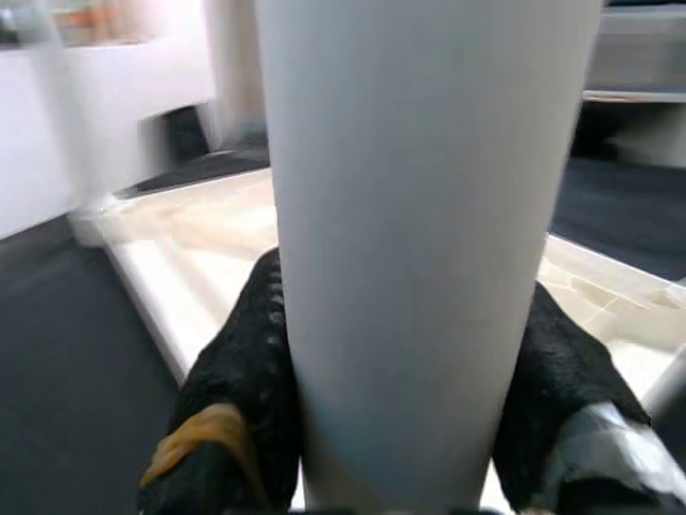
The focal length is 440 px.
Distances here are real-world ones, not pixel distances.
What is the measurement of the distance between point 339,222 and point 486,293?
0.065 feet

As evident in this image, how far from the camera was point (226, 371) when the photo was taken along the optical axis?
0.06 meters

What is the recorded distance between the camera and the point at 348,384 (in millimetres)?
56

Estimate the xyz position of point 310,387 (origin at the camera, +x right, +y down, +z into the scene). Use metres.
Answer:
(-0.004, 0.018, 0.060)

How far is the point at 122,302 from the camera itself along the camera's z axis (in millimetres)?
347

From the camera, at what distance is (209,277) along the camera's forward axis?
36.4cm

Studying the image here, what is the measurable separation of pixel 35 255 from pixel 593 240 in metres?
0.52

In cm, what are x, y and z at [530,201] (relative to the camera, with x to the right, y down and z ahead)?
(2.4, -0.7, 5.5)

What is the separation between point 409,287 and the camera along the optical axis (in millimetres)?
51

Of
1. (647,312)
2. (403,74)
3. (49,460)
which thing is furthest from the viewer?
(647,312)

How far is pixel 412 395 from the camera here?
0.06 meters

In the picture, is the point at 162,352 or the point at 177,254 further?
the point at 177,254

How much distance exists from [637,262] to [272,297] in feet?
1.28

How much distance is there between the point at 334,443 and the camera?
62mm

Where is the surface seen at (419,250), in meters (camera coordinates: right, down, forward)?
(0.009, -0.001, 0.051)

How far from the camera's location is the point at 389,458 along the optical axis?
2.34 inches

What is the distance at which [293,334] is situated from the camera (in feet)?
0.20

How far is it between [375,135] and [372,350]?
2.6 cm

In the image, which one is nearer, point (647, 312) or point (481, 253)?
point (481, 253)

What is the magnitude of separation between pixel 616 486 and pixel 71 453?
266mm

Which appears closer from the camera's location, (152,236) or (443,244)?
(443,244)

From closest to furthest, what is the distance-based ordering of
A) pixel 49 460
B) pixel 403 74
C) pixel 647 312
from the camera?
pixel 403 74 < pixel 49 460 < pixel 647 312

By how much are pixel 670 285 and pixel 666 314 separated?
2.6cm
